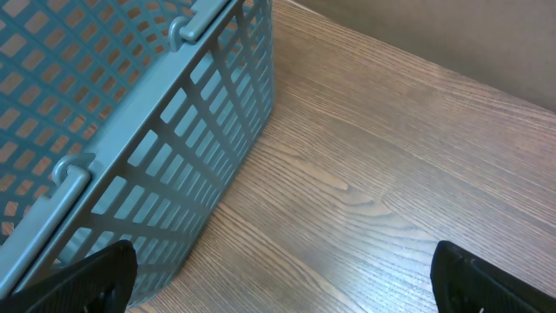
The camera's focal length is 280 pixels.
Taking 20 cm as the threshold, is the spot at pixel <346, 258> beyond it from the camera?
yes
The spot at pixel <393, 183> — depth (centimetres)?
Somewhere near 40 cm.
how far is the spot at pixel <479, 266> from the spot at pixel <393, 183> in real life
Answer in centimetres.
About 35 cm, straight-line.
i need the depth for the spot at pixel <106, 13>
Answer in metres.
Around 0.38 m.
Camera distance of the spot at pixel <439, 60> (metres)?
Close to 0.47 m.
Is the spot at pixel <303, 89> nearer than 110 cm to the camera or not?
yes
